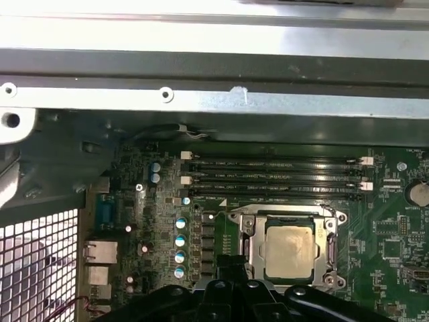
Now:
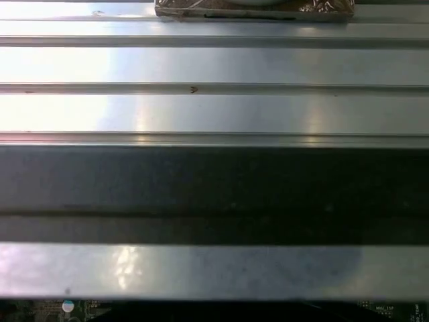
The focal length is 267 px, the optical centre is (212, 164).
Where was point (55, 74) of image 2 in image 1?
[153, 45]
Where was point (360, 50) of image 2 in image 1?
[406, 31]
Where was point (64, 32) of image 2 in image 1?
[159, 10]
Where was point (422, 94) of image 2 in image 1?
out of view
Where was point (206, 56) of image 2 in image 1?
[278, 33]
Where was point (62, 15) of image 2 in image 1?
out of view
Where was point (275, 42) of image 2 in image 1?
[335, 23]
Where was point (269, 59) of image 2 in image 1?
[330, 37]
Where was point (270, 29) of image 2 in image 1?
[331, 12]
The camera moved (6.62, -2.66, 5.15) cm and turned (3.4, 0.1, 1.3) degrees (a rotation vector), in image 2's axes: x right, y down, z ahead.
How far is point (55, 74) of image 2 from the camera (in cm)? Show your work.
In image 1: (153, 45)
Lens distortion: small
Without the rotation = (153, 45) rotated by (-3.4, -0.1, -1.3) degrees = (151, 65)
Disparity in x = 151 - 55 = 96 px
Pixels from centre = 151 - 212 = -61 px
Depth = (focal length * move right - pixels from centre * move ahead) / disparity = (267 * 6.62 - (-61) * 5.15) / 96 = (1767.54 - (-314.15)) / 96 = 2081.69 / 96 = 21.7 cm
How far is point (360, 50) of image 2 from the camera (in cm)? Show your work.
In image 1: (406, 31)
Lens distortion: small
Without the rotation = (406, 31) rotated by (-3.4, -0.1, -1.3) degrees = (397, 46)
Disparity in x = 397 - 360 = 37 px
Pixels from centre = 397 - 212 = 185 px
Depth = (focal length * move right - pixels from centre * move ahead) / disparity = (267 * 6.62 - 185 * 5.15) / 37 = (1767.54 - 952.75) / 37 = 814.79 / 37 = 22.0 cm
